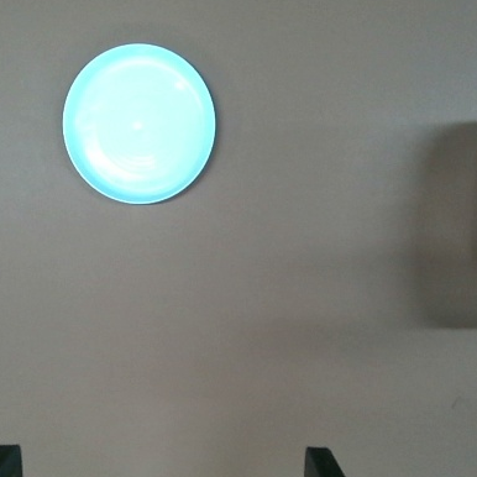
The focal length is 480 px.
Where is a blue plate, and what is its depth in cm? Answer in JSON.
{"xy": [137, 114], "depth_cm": 58.3}
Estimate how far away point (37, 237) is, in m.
0.62
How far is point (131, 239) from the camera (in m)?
0.62
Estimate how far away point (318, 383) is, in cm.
64.3
